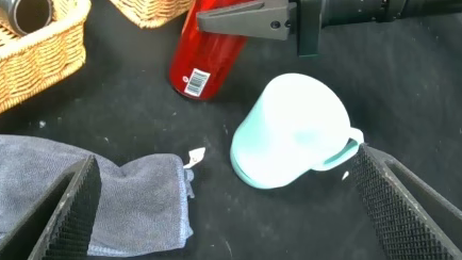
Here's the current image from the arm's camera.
I'd like the real length of the mug, please. (in millimeters) Reply in plain English.

It measures roughly 112 mm.

Any idea how wide the mug is? (in millimeters) Reply in plain English.

It measures about 78 mm.

Please estimate how far the cloth at (137, 208) lies from the mug at (292, 132). (in millimeters) Reply in plain English.

About 135 mm, straight-line.

